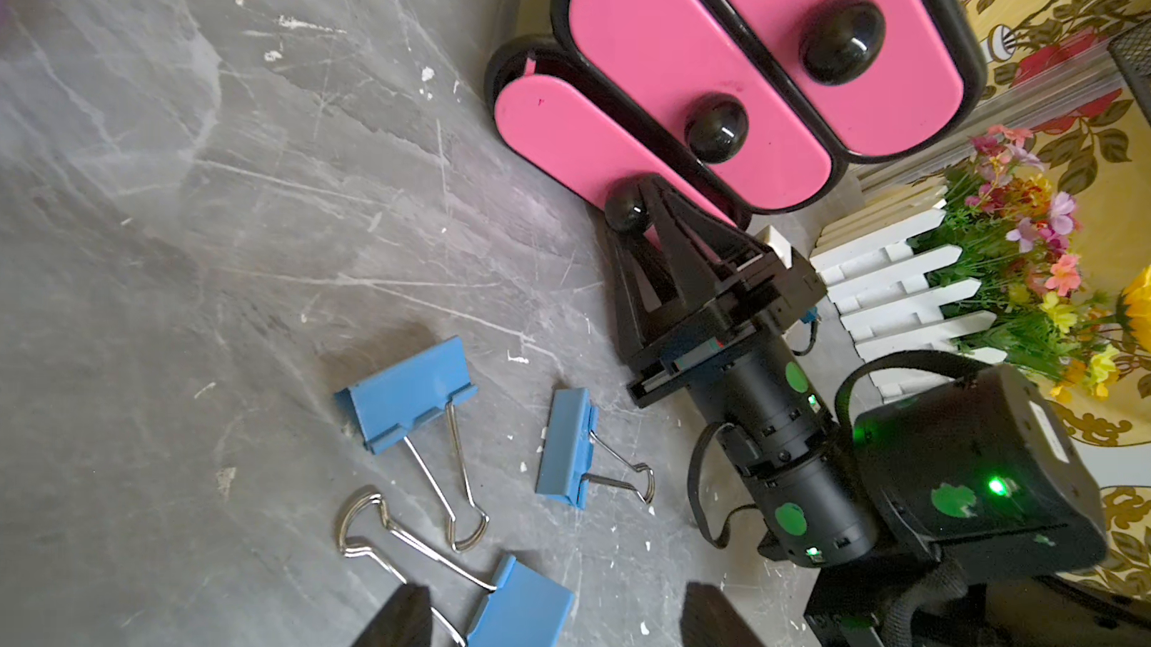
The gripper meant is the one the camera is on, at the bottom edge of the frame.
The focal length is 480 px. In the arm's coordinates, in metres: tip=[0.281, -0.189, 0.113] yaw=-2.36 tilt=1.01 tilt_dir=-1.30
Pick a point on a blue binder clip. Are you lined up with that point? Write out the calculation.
Blue binder clip: pixel (572, 425)
Going straight down, the gripper lands at: (366, 576)
Gap right in the image ≈ 0.088 m
Gap up in the image ≈ 0.060 m
Image right, in the arm's axes = (cos(yaw), sin(yaw)) = (cos(-2.36), sin(-2.36)) = (-0.710, -0.704)
Image up, in the arm's axes = (-sin(yaw), cos(yaw)) = (0.704, -0.710)
Move = gap right × image right + gap up × image up = 0.088 × (-0.710, -0.704) + 0.060 × (0.704, -0.710) = (-0.020, -0.105) m
Target = tip + move = (0.281, -0.189) + (-0.020, -0.105) = (0.261, -0.294) m
Distance to move = √((-0.020)² + (-0.105)²) = 0.107 m
Lined up (within 0.02 m)? 0.107 ≥ 0.02, so no
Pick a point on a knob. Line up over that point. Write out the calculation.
Knob: pixel (843, 38)
Going straight down, the gripper lands at: (366, 576)
Gap right in the image ≈ 0.108 m
Gap up in the image ≈ 0.181 m
Image right, in the arm's axes = (cos(yaw), sin(yaw)) = (cos(-2.36), sin(-2.36)) = (-0.710, -0.704)
Image up, in the arm's axes = (-sin(yaw), cos(yaw)) = (0.704, -0.710)
Move = gap right × image right + gap up × image up = 0.108 × (-0.710, -0.704) + 0.181 × (0.704, -0.710) = (0.051, -0.205) m
Target = tip + move = (0.281, -0.189) + (0.051, -0.205) = (0.332, -0.394) m
Distance to move = √(0.051² + (-0.205)²) = 0.211 m
Lined up already (within 0.02 m)? 0.211 ≥ 0.02, so no
